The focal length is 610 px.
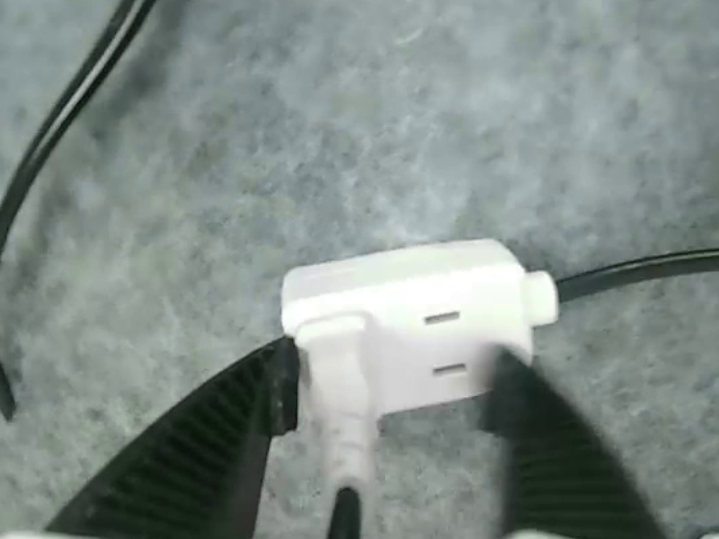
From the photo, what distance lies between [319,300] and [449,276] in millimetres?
28

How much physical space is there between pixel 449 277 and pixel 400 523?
0.079m

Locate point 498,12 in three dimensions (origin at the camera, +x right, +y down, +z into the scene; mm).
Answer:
(27, -51, 120)

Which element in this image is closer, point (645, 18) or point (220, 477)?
point (220, 477)

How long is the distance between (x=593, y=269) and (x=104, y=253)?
11.1 cm

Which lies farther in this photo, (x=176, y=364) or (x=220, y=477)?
(x=176, y=364)

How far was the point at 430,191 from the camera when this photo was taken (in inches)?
5.24

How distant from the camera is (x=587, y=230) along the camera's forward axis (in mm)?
139

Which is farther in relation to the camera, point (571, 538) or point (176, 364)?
point (176, 364)

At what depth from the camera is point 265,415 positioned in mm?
112

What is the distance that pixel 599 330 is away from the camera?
150 millimetres

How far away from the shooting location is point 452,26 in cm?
12.1

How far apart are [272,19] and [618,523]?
0.103m

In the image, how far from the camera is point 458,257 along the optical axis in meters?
0.133

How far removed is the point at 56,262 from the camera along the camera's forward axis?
134 millimetres

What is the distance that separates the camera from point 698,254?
5.59 inches

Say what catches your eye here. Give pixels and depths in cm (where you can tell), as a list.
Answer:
- plug (331, 384)
- white outlet socket (450, 291): 13.0 cm

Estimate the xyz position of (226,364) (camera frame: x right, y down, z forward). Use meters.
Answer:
(-0.032, 0.023, 0.146)
